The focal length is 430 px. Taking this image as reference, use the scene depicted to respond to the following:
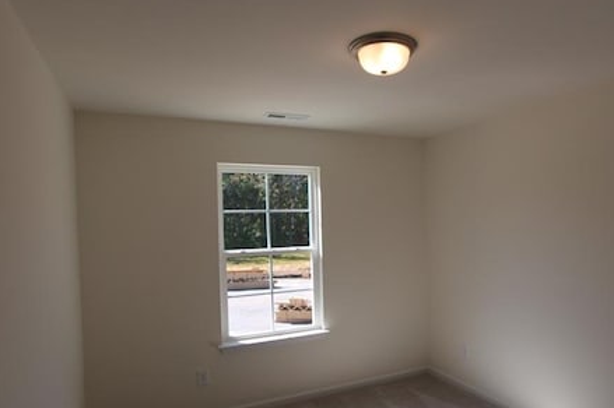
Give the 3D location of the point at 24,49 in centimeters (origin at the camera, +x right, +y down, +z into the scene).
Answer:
(-117, -64, 199)

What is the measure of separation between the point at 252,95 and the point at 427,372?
3.17 meters

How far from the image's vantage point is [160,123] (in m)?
3.47

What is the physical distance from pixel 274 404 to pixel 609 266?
281 cm

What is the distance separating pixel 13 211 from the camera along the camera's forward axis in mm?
1719

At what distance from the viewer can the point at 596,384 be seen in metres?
2.53

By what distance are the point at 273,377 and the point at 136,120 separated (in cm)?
235

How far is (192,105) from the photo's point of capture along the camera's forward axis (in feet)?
10.3

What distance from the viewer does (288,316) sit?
152 inches

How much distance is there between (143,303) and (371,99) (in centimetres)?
227

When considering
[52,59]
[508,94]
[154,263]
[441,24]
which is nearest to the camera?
[441,24]

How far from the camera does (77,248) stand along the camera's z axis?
3169 mm

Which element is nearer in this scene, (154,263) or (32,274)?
(32,274)

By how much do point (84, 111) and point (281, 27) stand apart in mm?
2011

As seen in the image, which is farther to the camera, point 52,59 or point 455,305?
point 455,305

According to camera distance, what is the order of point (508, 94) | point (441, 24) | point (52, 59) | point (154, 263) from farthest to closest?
1. point (154, 263)
2. point (508, 94)
3. point (52, 59)
4. point (441, 24)

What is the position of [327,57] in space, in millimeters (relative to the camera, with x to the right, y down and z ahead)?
(117, -739, 2242)

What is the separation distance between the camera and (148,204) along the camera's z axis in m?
3.40

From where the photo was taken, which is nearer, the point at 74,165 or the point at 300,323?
the point at 74,165

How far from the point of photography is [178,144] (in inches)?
138

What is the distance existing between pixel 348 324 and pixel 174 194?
1930 mm

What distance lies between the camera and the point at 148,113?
11.1 feet

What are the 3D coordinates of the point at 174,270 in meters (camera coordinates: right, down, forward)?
(-1.02, 0.53, 3.44)
